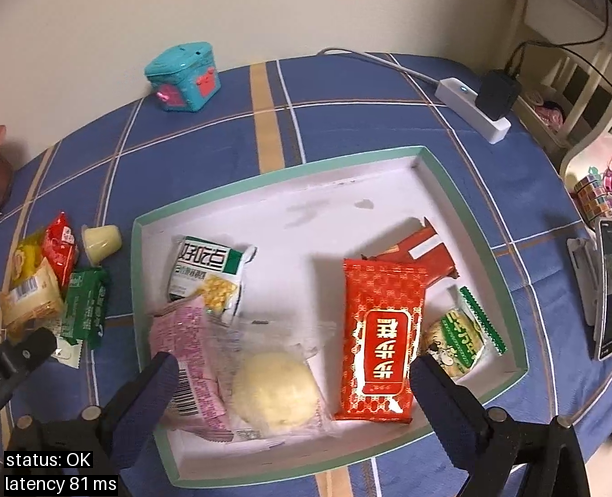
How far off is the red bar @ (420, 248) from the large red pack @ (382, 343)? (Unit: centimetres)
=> About 8.0 centimetres
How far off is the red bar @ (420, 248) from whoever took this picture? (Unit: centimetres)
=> About 20.3 centimetres
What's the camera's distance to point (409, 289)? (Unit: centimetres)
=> About 17.9 centimetres
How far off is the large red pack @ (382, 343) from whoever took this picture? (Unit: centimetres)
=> About 17.3 centimetres
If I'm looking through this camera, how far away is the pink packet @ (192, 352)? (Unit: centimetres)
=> About 16.3 centimetres
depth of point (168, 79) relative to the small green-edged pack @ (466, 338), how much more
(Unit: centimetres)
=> About 10.0 centimetres
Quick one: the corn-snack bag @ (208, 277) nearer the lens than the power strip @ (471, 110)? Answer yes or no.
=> Yes
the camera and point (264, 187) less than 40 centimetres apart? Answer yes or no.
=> Yes
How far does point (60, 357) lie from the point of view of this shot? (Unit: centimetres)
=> About 18.1 centimetres
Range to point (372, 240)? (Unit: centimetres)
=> About 23.6 centimetres
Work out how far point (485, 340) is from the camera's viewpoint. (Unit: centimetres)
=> About 17.1 centimetres
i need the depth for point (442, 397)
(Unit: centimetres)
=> About 7.3 centimetres
